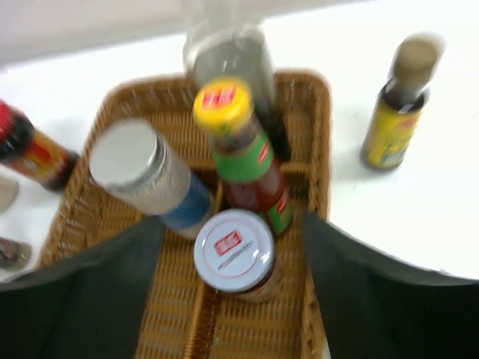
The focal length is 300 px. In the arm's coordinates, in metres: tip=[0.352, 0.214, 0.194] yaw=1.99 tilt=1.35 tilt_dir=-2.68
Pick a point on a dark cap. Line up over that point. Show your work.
Dark cap: pixel (416, 63)
Spot straight below the gripper: (259, 255)
Error right in the picture ≈ 0.124 m
Error up in the picture ≈ 0.112 m
Picture right, in the arm's axes = (cos(yaw), sin(yaw)) = (cos(1.99), sin(1.99)) = (-0.407, 0.913)
Picture up, in the arm's axes = (-sin(yaw), cos(yaw)) = (-0.913, -0.407)
Move = error right · picture right + error up · picture up = 0.124 · (-0.407, 0.913) + 0.112 · (-0.913, -0.407) = (-0.153, 0.068) m
Target = tip + move = (0.352, 0.214) + (-0.153, 0.068) = (0.199, 0.282) m
Distance to move = √((-0.153)² + 0.068²) = 0.167 m
Lined up before the move (within 0.02 m)? 0.167 ≥ 0.02, so no
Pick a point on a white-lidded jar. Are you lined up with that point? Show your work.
White-lidded jar: pixel (233, 250)
Spot straight below the gripper: (259, 255)
Error right in the picture ≈ -0.019 m
Error up in the picture ≈ 0.005 m
Picture right, in the arm's axes = (cos(yaw), sin(yaw)) = (cos(1.99), sin(1.99)) = (-0.407, 0.913)
Picture up, in the arm's axes = (-sin(yaw), cos(yaw)) = (-0.913, -0.407)
Move = error right · picture right + error up · picture up = -0.019 · (-0.407, 0.913) + 0.005 · (-0.913, -0.407) = (0.003, -0.019) m
Target = tip + move = (0.352, 0.214) + (0.003, -0.019) = (0.355, 0.195) m
Distance to move = √(0.003² + (-0.019)²) = 0.019 m
Lined up (within 0.02 m)? 0.019 < 0.02, so yes
